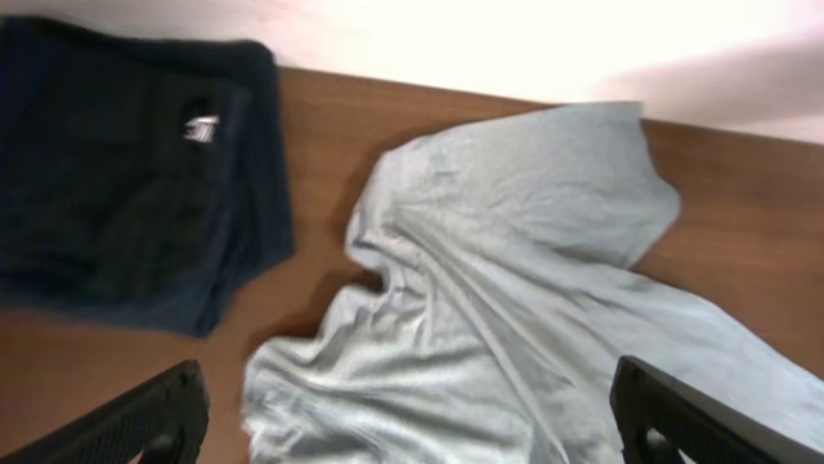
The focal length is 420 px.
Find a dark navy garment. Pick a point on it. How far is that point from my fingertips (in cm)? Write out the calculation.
Where the fingertips would meet: at (408, 381), depth ≈ 9.5 cm
Dark navy garment: at (147, 219), depth ≈ 32.7 cm
Forward = object depth - fingertip depth = 32.7 - 9.5 = 23.2 cm
Right of the fingertips ≈ -20.8 cm
Down from the fingertips ≈ -4.4 cm
Total distance = √(forward² + right² + down²) = √(23.2² + (-20.8)² + (-4.4)²) = 31.5 cm
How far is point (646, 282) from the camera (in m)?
0.42
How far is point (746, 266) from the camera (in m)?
0.44
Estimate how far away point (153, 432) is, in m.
0.08
